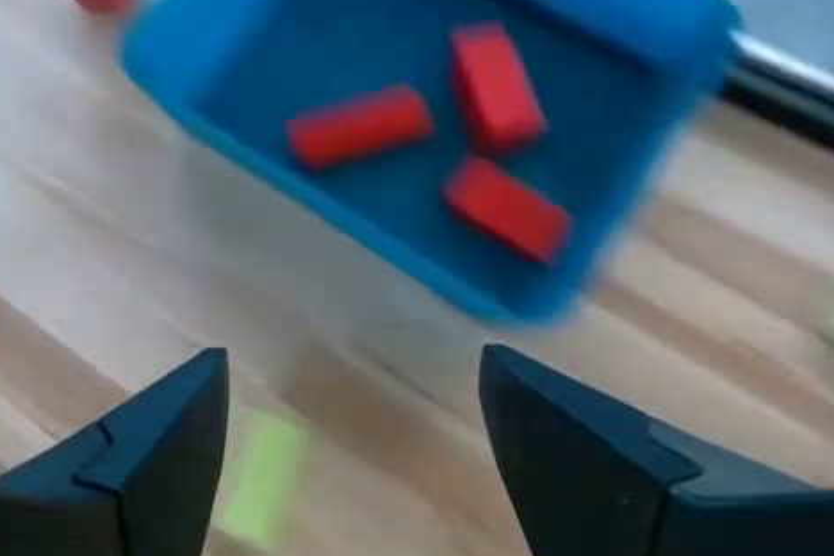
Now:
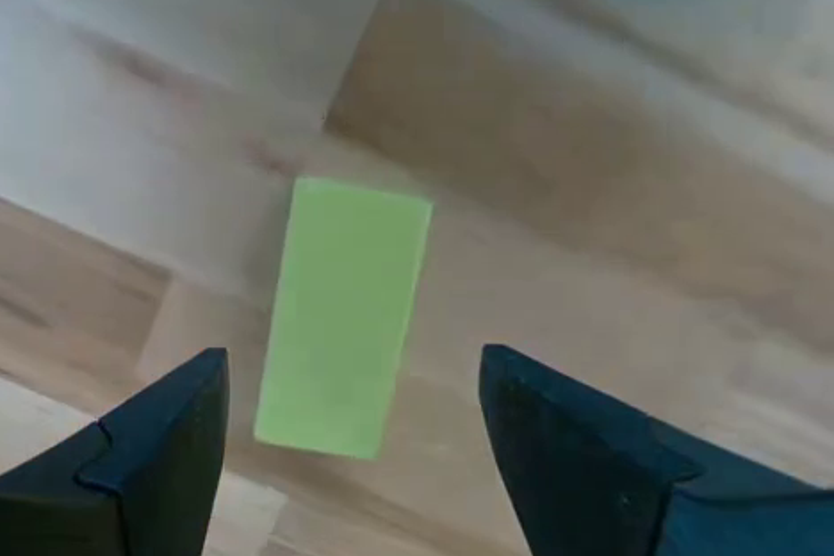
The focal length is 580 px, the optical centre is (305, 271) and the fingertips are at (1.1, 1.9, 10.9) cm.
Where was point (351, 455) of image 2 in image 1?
[262, 548]
